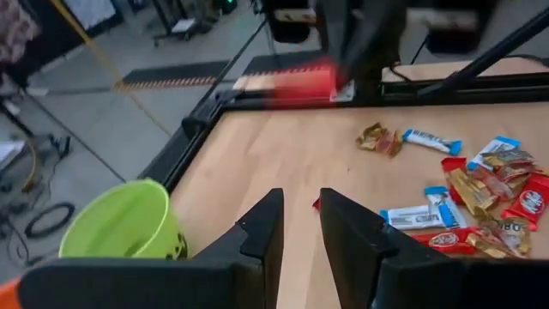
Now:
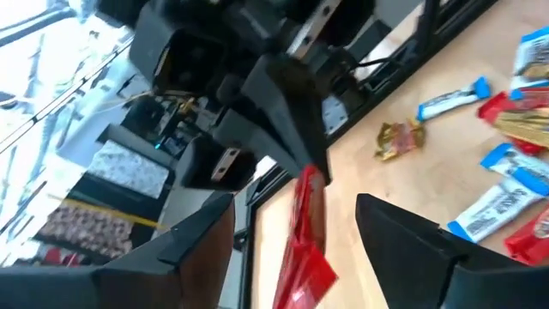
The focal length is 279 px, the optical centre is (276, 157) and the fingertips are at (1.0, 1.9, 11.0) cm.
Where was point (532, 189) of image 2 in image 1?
[443, 219]
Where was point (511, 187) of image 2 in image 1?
[433, 212]
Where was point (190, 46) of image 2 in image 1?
out of view
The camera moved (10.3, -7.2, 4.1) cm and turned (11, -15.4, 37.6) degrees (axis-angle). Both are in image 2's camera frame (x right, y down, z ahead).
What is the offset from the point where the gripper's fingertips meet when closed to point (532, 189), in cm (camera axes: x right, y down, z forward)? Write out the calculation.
Match in image 1: (443, 219)
Lens distortion: small
With the camera's turn undone = (443, 219) rotated by (-11, 15.4, -37.6) degrees = (594, 118)
Parallax in y = 118 - 189 = -71 px
Pixels from centre = 118 - 157 = -39 px
Depth = (focal length · move down - pixels from centre · move ahead) / parallax = (279 · (-7.2) - (-39) · 4.1) / (-71) = (-2008.8 - (-159.9)) / (-71) = -1848.9 / (-71) = 26.0 cm
Right of the camera ≈ 24.2 cm
Down from the camera ≈ 3.1 cm
Offset = (right, down, depth) - fingertips = (24.2, 3.1, 26.0) - (1.0, 1.9, 11.0) = (23.2, 1.2, 15.0) cm
Between the fingers? no
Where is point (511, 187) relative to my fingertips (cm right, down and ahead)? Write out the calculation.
Match in image 1: (433, 212)
Lens distortion: small
With the camera's turn undone = (433, 212) rotated by (-11, 15.4, -37.6) degrees = (574, 119)
Parallax in y = 119 - 187 = -68 px
Pixels from centre = 119 - 157 = -38 px
Depth = (focal length · move down - pixels from centre · move ahead) / parallax = (279 · (-7.2) - (-38) · 4.1) / (-68) = (-2008.8 - (-155.8)) / (-68) = -1853 / (-68) = 27.2 cm
Right of the camera ≈ 23.3 cm
Down from the camera ≈ 3.0 cm
Offset = (right, down, depth) - fingertips = (23.3, 3.0, 27.2) - (1.0, 1.9, 11.0) = (22.3, 1.1, 16.2) cm
Between the fingers? no
